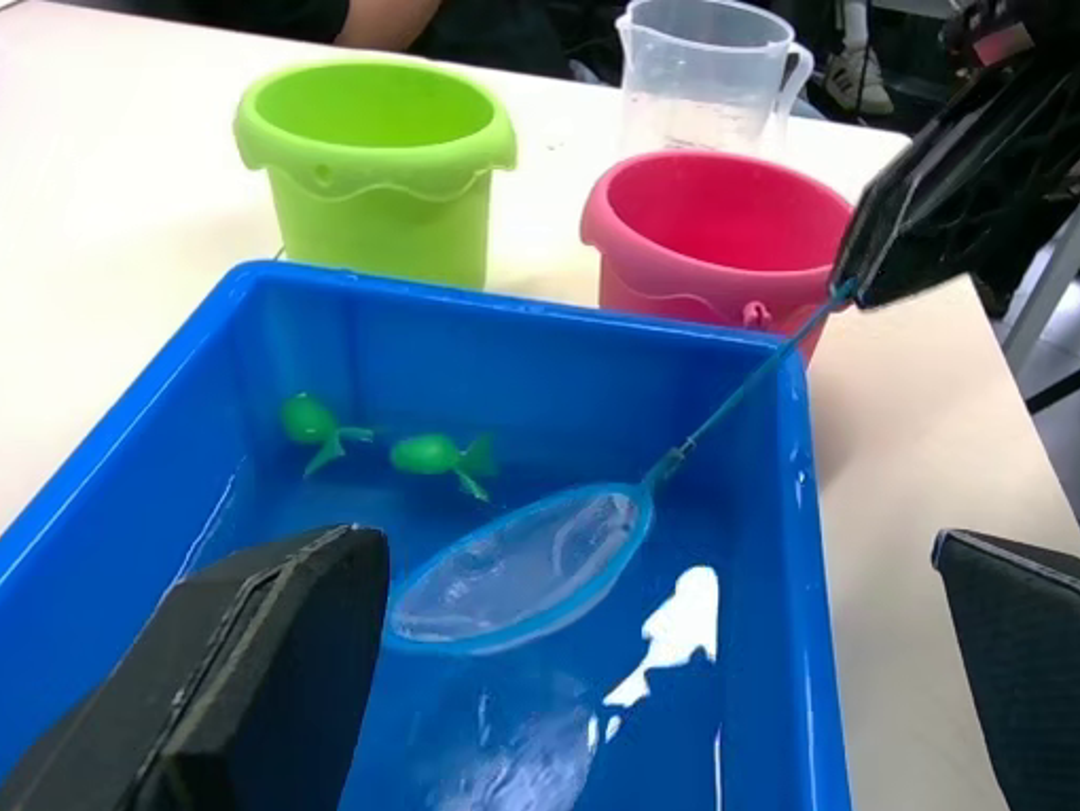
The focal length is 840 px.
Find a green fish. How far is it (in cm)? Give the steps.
Pixel: (426, 454)
Edge pixels: (402, 438), (494, 472)
Apparent size = √((494 - 402)² + (472 - 438)²) = 98 px
Real size ≈ 3.4 cm
Depth = focal length · real size / apparent size = 840 · 3.4 / 98 = 29.1 cm
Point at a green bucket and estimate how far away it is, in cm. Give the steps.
Pixel: (380, 153)
Edge pixels: (238, 141), (491, 184)
Apparent size = √((491 - 238)² + (184 - 141)²) = 257 px
Real size ≈ 9.4 cm
Depth = focal length · real size / apparent size = 840 · 9.4 / 257 = 30.7 cm
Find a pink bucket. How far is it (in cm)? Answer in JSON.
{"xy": [710, 238], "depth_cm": 38.2}
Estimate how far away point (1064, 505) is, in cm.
36.1
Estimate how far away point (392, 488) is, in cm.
29.2
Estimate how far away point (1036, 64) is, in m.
0.171
